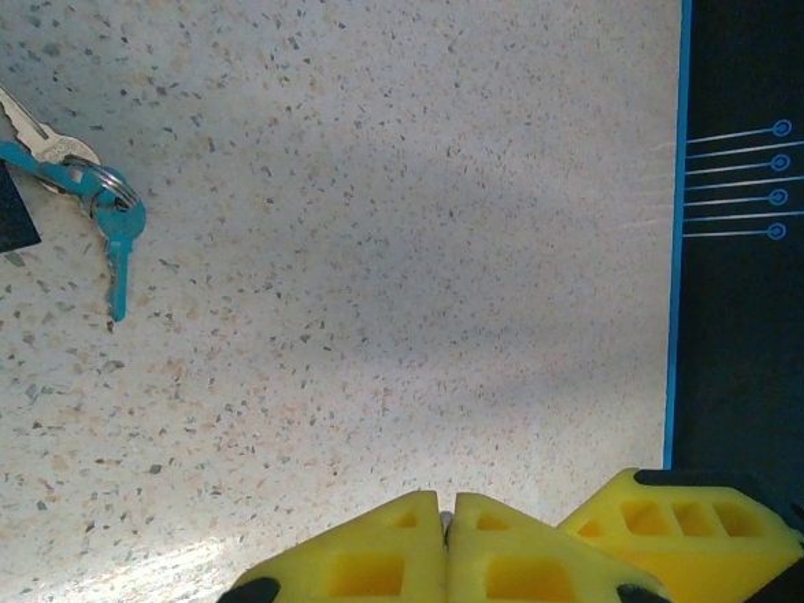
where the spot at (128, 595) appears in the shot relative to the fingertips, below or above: Below.
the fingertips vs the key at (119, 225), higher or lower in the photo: Lower.
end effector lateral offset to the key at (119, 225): Left 3.8 in.
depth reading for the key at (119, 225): 6.2 in.
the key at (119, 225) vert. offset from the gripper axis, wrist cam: Up 1.1 in.
